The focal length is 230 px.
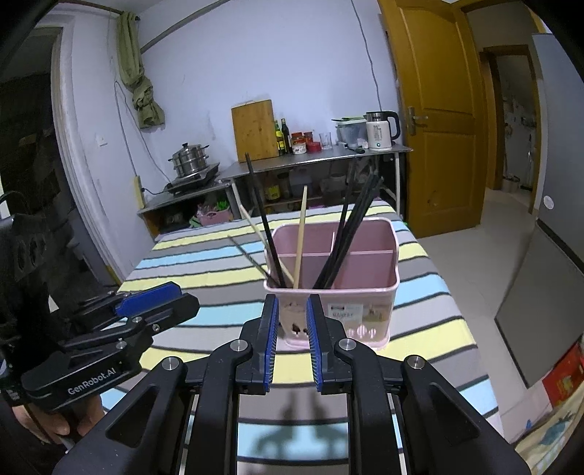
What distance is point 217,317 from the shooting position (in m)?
0.363

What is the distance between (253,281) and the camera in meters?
0.427

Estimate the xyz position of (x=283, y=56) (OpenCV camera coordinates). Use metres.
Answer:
(-0.048, -1.371, 1.209)

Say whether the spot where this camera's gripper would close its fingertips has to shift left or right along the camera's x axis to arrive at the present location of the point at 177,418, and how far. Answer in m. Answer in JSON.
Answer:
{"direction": "left", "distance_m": 0.038}

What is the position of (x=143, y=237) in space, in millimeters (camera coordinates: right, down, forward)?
(-1055, -52, 1372)

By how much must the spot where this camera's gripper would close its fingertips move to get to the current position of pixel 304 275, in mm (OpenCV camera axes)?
(16, 1, 144)

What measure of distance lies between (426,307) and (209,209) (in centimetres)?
136.0

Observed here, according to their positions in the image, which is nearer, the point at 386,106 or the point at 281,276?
the point at 281,276

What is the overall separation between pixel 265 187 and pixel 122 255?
1130 millimetres

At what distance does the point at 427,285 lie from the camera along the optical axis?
31.6 cm

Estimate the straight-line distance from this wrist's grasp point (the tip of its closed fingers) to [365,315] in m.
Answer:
0.136

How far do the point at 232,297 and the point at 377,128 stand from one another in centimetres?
118.4

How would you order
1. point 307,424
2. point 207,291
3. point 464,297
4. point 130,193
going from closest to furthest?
point 307,424 → point 207,291 → point 464,297 → point 130,193

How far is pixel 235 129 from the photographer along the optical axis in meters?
1.484

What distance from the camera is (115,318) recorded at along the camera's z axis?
13.4 centimetres

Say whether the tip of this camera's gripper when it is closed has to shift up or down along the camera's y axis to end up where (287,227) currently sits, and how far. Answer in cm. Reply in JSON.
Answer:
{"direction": "up", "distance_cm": 5.9}

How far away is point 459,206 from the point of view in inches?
55.47

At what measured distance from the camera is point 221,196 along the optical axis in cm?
136.2

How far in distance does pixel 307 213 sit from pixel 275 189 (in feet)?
3.348

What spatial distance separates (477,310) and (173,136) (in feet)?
8.049

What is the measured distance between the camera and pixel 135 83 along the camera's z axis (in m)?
1.086

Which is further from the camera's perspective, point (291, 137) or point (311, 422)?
point (291, 137)

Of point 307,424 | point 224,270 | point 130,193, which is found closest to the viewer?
point 307,424

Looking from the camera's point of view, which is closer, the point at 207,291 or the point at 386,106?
the point at 207,291

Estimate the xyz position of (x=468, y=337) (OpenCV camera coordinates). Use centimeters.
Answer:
(24.4, 12.7, 21.5)

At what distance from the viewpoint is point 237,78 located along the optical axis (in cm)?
129.5

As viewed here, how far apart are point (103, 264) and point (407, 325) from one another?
219.3 centimetres
